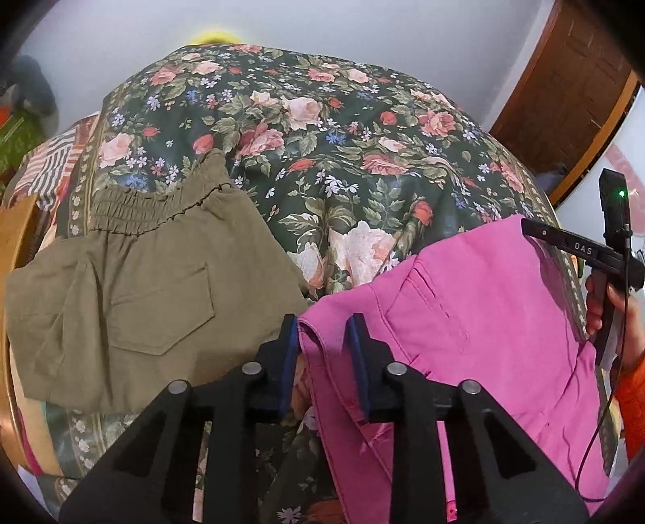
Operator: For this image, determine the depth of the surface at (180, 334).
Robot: Depth: 5.9 inches.
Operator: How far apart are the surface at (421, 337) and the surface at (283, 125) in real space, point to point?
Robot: About 11.1 inches apart.
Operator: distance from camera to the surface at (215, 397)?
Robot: Looks like 2.5 inches.
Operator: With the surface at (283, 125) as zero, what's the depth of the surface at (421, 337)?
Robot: Close to -6.0 inches.
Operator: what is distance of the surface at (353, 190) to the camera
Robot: The depth is 6.4 inches.
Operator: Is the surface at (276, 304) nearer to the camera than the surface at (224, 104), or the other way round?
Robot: Pretty sure it's the surface at (276, 304).
